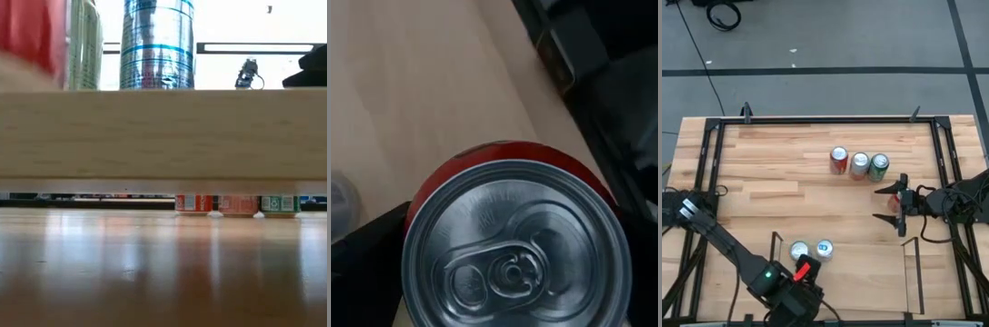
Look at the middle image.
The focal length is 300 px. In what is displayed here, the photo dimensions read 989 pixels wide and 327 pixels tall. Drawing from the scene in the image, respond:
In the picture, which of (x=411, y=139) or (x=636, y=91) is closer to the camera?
(x=411, y=139)

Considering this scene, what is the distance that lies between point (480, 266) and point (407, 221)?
0.098 ft

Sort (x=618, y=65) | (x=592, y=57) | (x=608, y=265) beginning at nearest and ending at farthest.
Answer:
1. (x=608, y=265)
2. (x=592, y=57)
3. (x=618, y=65)

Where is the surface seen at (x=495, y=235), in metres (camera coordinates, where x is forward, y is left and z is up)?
(0.068, 0.000, -0.017)

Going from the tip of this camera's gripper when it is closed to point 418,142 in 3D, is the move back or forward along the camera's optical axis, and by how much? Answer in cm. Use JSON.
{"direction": "forward", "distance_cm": 10.1}

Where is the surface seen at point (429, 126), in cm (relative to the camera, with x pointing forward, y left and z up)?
(21.0, 4.7, 2.6)

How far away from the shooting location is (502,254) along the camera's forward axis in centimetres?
6.8

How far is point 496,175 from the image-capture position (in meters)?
0.069

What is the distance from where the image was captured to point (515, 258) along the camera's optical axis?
6.8cm

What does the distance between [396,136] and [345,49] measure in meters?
0.075

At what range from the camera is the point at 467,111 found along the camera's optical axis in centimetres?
20.9

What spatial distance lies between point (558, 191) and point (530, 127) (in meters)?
0.142

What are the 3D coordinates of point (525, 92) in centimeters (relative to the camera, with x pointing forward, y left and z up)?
(24.8, -2.6, 5.9)

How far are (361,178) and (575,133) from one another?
17.2 cm

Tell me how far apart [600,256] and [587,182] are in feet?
0.056

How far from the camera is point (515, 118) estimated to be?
207 mm

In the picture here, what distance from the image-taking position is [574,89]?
0.217 meters

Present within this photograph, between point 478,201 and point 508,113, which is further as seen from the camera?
point 508,113

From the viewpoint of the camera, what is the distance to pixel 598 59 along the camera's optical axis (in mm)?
195

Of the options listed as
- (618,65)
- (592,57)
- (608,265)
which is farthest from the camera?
(618,65)

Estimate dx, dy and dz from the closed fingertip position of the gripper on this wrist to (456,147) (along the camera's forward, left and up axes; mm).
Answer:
(100, 32, 31)

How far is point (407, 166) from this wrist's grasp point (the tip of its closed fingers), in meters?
0.123

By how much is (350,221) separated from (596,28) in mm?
207

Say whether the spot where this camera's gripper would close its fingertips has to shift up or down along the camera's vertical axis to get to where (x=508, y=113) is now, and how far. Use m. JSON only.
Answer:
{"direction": "up", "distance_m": 0.055}

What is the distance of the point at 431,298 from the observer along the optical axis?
0.068 meters

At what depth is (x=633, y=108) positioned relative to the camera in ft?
0.767

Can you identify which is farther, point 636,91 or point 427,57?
point 636,91
